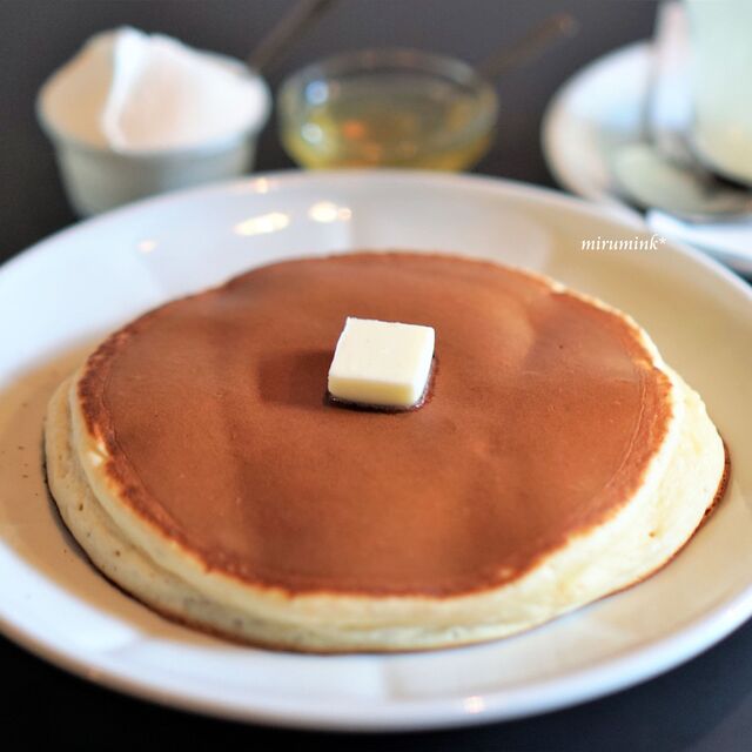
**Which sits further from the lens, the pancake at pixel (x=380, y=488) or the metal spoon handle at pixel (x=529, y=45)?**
The metal spoon handle

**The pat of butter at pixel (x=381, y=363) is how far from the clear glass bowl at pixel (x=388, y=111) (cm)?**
19.0 cm

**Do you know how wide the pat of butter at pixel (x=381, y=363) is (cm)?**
2.5 cm

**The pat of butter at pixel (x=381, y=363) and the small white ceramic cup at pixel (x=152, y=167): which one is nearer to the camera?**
The pat of butter

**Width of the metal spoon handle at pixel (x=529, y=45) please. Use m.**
0.009 m

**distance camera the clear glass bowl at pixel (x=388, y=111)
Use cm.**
51.2 cm

